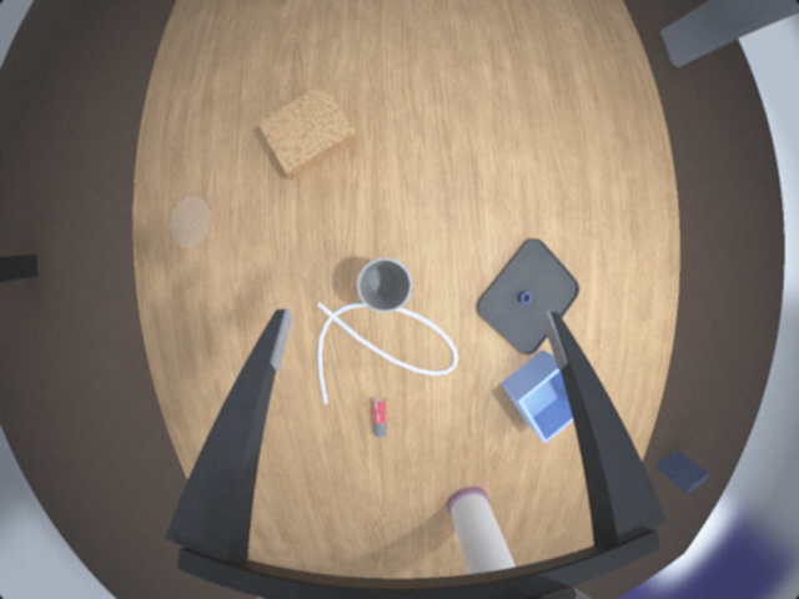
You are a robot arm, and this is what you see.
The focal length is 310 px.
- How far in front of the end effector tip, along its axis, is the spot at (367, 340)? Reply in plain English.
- Around 218 mm to go.
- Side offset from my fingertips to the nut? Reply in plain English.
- Close to 191 mm to the right.
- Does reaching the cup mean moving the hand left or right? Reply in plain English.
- Pretty sure it's left.
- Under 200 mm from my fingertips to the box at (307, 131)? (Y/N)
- N
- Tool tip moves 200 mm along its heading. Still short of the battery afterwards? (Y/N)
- N
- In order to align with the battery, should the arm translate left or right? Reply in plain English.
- I'm going with left.
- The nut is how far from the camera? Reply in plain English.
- Maybe 477 mm.
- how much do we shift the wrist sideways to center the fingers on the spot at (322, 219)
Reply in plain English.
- Should be 124 mm to the left.
